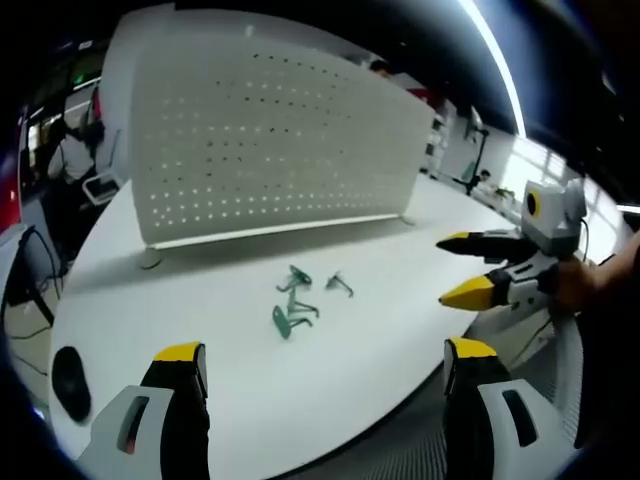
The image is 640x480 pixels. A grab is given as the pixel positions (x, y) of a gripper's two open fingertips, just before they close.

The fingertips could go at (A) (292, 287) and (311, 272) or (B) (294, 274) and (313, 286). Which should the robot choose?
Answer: A

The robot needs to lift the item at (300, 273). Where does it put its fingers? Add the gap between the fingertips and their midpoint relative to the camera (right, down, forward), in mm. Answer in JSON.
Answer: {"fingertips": [[290, 285], [307, 271]], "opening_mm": 44, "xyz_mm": [-38, 51, 324]}

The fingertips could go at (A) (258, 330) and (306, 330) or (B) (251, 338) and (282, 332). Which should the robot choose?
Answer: A

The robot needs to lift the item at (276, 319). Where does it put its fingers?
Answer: [[267, 327], [292, 320]]

